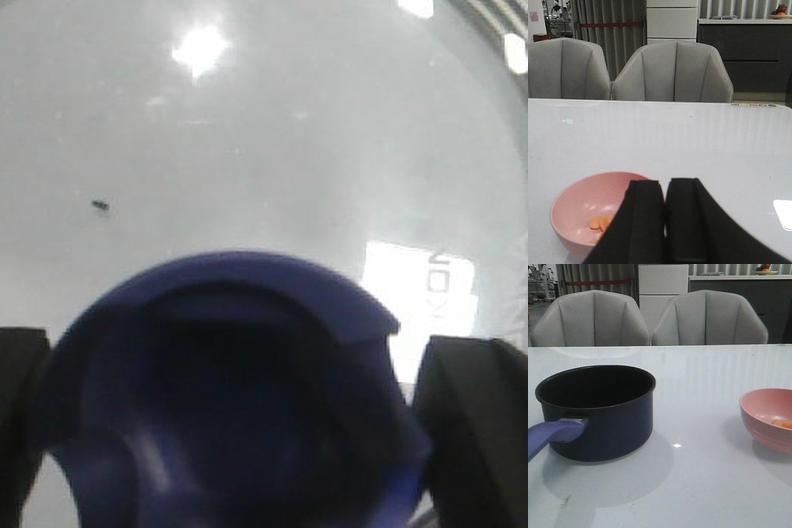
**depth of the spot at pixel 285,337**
9.6 cm

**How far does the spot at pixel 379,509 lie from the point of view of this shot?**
9.7 cm

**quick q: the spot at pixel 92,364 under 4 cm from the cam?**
nope

